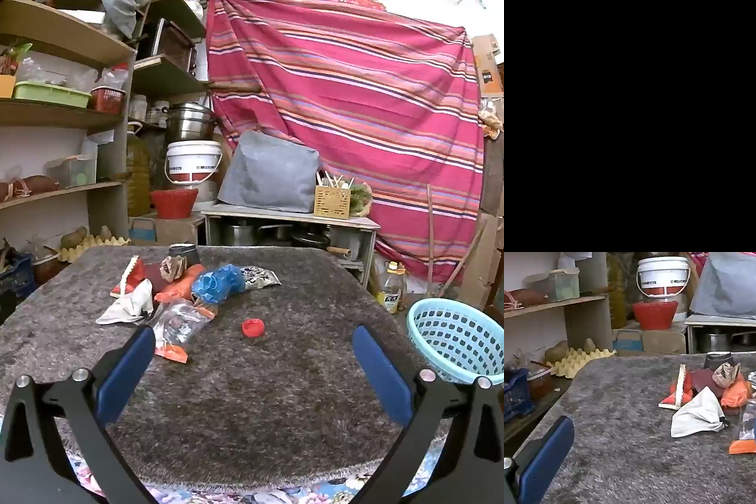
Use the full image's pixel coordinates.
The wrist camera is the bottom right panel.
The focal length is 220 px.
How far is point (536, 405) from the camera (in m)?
0.596
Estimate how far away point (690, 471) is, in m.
0.252
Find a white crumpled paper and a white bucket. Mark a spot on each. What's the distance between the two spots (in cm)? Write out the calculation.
White crumpled paper: at (696, 415), depth: about 33.9 cm
White bucket: at (663, 276), depth: about 114.7 cm
Offset across the image: about 53.5 cm
Depth offset = 114.7 - 33.9 = 80.8 cm
Total distance = sqrt(offset across the image^2 + depth offset^2) = sqrt(53.5^2 + 80.8^2) = 96.9 cm
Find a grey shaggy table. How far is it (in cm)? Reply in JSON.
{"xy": [627, 467], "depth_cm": 26.1}
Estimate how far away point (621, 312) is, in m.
1.176
